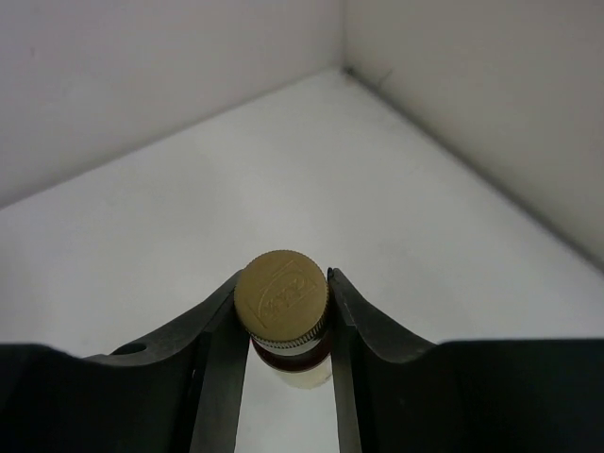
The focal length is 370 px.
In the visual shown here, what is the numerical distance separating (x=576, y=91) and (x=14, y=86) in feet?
2.129

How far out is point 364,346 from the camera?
73 millimetres

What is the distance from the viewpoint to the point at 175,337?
8.2 centimetres

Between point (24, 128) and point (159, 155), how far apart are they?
0.177 meters

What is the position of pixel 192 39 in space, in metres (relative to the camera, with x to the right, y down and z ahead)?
(-0.162, -0.279, 0.542)

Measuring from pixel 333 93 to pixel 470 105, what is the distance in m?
0.241

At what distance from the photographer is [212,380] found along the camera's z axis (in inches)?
3.37

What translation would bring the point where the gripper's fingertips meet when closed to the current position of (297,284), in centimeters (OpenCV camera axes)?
(0.3, -0.3, -3.8)

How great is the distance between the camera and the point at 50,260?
1.569 ft

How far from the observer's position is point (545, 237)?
1.484 feet

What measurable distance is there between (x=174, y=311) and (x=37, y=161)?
1.079ft

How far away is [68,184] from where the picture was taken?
560mm

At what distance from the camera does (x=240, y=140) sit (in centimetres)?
59.3

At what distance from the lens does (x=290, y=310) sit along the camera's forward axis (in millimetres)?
108

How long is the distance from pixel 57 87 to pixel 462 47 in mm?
528

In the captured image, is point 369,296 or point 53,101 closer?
point 369,296

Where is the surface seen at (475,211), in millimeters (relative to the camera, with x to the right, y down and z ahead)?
(222, -22, 481)

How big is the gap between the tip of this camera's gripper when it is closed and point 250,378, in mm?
271

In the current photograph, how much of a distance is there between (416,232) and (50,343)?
1.466ft

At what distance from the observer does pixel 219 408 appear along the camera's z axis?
92mm

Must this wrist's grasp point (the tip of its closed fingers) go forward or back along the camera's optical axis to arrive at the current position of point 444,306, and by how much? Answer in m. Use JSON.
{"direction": "forward", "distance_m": 0.261}

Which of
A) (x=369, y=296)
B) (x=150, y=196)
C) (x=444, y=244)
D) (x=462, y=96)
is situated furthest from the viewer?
(x=150, y=196)

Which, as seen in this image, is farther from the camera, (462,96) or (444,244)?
(462,96)

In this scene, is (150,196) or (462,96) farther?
(150,196)

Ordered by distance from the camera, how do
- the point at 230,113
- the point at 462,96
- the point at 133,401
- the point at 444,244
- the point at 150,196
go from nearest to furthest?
the point at 133,401, the point at 444,244, the point at 462,96, the point at 150,196, the point at 230,113

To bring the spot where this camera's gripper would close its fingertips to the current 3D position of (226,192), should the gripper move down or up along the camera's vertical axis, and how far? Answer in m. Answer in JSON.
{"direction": "up", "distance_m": 0.072}

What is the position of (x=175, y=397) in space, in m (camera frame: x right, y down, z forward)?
(-0.022, 0.028, 0.062)
